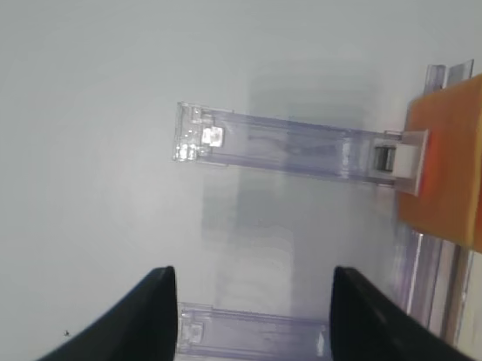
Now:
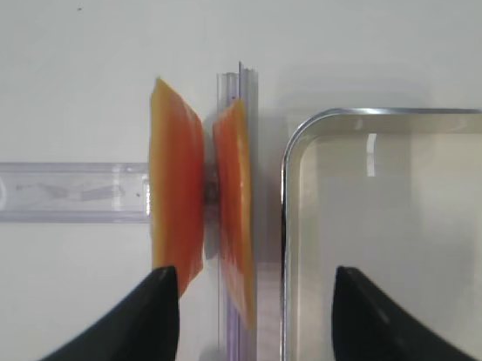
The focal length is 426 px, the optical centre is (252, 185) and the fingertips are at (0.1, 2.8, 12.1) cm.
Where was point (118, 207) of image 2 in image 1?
[335, 165]
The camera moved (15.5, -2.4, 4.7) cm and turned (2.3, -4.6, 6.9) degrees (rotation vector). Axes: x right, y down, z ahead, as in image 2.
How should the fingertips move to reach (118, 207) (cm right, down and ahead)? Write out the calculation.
Match in image 1: (335, 165)
Lens distortion: small
Without the rotation = (335, 165) rotated by (-2.3, 4.6, -6.9) degrees = (369, 170)
Parallax in x = 369 - 118 = 251 px
Pixels from centre = 369 - 252 = 117 px
Depth = (focal length * move right - pixels from centre * move ahead) / parallax = (426 * 15.5 - 117 * 4.7) / 251 = (6603 - 549.9) / 251 = 6053.1 / 251 = 24.1 cm
Right of the camera = (x - centre x) * depth / focal length = (118 - 252) * 24.1 / 426 = -7.6 cm
Down from the camera = (y - centre y) * depth / focal length = (207 - 185) * 24.1 / 426 = 1.2 cm
Offset = (right, down, depth) - fingertips = (-7.6, 1.2, 24.1) - (0.1, 2.8, 12.1) = (-7.7, -1.6, 12.0) cm
Between the fingers? no
